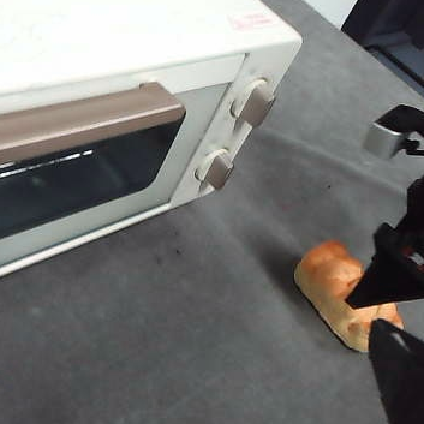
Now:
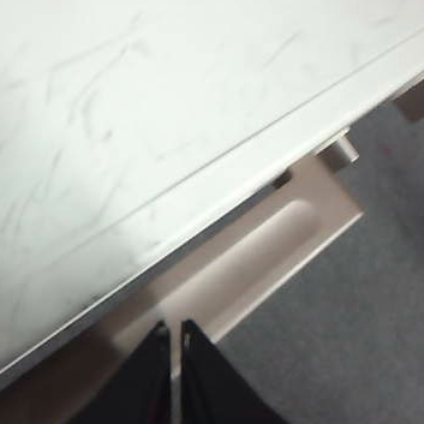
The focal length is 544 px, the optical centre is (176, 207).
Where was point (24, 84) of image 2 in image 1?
[4, 14]
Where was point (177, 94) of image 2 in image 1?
[79, 32]
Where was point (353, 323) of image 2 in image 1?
[255, 313]
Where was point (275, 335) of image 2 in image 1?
[190, 313]
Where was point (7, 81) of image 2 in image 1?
out of view
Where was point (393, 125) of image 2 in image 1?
[287, 192]
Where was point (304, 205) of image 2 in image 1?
[150, 95]
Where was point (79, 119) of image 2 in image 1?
[29, 29]
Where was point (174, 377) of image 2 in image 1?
on the gripper
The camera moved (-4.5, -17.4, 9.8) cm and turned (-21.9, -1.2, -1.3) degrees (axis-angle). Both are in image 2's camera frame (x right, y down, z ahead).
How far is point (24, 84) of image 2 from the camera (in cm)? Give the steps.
Match in image 1: (4, 14)
Lens distortion: small
With the camera's turn undone = (4, 14) rotated by (21.9, 1.2, 1.3) degrees = (-18, -276)
Disparity in y = -276 − 84 = -360 px
Pixels from centre = -276 − 207 = -483 px
Depth = (focal length × move down − pixels from centre × move ahead) ÷ disparity = (544 × (-17.4) − (-483) × 9.8) ÷ (-360) = (-9465.6 − (-4733.4)) ÷ (-360) = -4732.2 ÷ (-360) = 13.1 cm
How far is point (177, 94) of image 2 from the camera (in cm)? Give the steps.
Match in image 1: (79, 32)
Lens distortion: small
With the camera's turn undone = (79, 32) rotated by (21.9, 1.2, 1.3) degrees = (77, -247)
Disparity in y = -247 − 94 = -341 px
Pixels from centre = -247 − 207 = -454 px
Depth = (focal length × move down − pixels from centre × move ahead) ÷ disparity = (544 × (-17.4) − (-454) × 9.8) ÷ (-341) = (-9465.6 − (-4449.2)) ÷ (-341) = -5016.4 ÷ (-341) = 14.7 cm
